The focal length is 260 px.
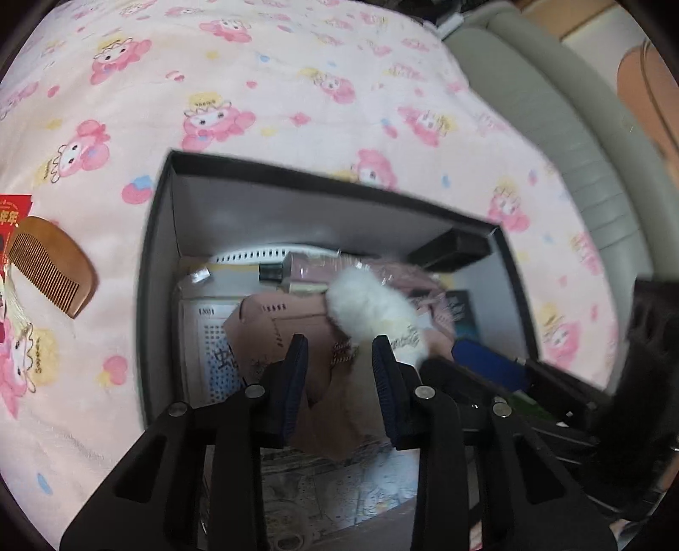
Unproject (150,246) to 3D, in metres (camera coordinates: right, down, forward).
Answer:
(-0.076, -0.012, 0.085)

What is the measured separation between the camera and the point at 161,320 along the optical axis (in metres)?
0.10

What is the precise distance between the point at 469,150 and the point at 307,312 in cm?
35.2

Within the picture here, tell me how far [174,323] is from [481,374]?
0.19 meters

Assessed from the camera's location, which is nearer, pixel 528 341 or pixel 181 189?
pixel 181 189

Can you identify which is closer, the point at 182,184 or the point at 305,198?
the point at 182,184

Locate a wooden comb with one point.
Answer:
[51,265]

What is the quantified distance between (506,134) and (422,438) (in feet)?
1.73

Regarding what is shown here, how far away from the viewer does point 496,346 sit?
0.24 m

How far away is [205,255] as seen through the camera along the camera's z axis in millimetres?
186

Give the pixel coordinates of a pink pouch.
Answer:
(293, 335)

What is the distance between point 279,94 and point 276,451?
1.186 feet

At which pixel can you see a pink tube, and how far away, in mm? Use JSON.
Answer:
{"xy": [306, 271], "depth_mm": 172}

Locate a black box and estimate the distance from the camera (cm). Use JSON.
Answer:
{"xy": [159, 263], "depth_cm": 10.2}

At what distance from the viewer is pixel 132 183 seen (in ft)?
0.52

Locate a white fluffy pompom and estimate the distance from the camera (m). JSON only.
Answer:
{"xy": [371, 307], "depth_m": 0.147}

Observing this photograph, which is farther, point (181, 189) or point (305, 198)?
point (305, 198)

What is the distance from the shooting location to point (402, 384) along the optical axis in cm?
8.5

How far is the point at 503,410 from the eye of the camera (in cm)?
6.6

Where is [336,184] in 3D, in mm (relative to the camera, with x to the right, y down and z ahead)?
(-1, -53, 143)

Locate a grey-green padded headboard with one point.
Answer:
[565, 140]

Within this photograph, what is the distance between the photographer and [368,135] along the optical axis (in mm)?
292

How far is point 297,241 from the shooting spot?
0.653ft
